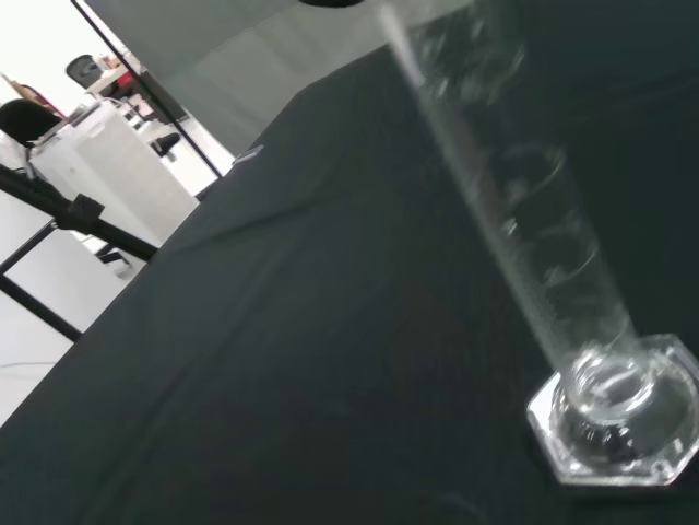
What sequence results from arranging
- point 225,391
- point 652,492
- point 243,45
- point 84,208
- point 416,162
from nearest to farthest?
point 652,492
point 225,391
point 416,162
point 84,208
point 243,45

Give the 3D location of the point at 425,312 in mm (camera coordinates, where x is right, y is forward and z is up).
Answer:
(38, 344, -25)

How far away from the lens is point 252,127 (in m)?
2.383

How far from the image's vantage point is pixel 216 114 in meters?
2.438

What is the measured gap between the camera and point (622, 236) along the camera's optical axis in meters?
0.300

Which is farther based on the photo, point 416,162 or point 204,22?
point 204,22

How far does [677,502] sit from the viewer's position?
0.644 feet

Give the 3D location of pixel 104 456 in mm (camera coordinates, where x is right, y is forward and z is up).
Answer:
(-159, 430, -123)

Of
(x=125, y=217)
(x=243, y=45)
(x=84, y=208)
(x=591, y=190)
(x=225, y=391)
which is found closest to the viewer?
(x=591, y=190)

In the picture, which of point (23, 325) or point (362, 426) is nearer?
point (362, 426)

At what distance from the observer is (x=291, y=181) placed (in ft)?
2.107

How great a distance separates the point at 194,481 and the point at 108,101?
2.704 metres

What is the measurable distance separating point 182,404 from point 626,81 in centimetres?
33.7

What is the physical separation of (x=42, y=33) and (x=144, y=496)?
7550 mm

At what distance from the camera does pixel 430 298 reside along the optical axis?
13.82 inches

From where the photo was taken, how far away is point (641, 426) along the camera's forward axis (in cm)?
21.5

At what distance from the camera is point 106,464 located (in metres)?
0.420

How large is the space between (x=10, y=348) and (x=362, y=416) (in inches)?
87.03

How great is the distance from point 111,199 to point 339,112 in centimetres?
216.6

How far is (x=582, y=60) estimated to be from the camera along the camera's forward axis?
0.463 meters

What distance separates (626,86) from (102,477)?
15.50 inches

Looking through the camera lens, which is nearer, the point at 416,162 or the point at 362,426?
the point at 362,426

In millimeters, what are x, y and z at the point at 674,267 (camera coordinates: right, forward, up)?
(128, 268, -1)
